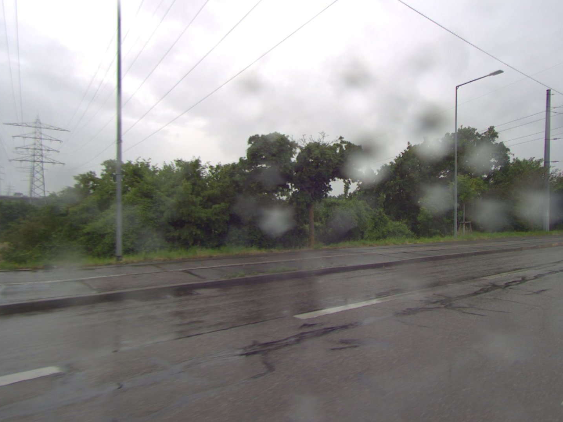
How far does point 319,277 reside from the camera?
938 cm

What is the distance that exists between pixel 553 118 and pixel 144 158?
31.4 meters

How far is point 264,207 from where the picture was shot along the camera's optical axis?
52.2 ft

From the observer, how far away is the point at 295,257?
38.8 ft

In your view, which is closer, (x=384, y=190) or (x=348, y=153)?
(x=348, y=153)

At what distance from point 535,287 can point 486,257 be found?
662 centimetres

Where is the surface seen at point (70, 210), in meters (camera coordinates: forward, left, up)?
(14.05, 7.39, 0.03)

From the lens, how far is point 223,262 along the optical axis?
10590mm

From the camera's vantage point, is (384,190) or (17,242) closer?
(17,242)

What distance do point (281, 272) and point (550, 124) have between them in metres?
31.4

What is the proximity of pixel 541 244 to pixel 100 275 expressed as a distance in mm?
20988

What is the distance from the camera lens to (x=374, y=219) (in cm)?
2381

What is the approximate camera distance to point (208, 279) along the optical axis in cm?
841

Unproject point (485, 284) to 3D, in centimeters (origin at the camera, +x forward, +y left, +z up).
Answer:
(829, -449, -156)

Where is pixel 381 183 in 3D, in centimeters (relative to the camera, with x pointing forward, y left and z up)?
(2930, -768, 202)

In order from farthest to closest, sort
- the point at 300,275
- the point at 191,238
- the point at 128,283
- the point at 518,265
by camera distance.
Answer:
1. the point at 191,238
2. the point at 518,265
3. the point at 300,275
4. the point at 128,283

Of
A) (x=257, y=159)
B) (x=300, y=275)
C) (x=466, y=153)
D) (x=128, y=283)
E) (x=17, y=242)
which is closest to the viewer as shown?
(x=128, y=283)

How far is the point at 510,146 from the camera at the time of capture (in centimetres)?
3116

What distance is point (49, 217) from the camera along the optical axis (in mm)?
16806

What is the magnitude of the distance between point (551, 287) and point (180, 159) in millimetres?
12014

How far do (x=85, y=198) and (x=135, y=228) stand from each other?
374cm

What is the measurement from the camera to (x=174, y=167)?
17149mm

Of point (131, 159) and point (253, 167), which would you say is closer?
point (253, 167)
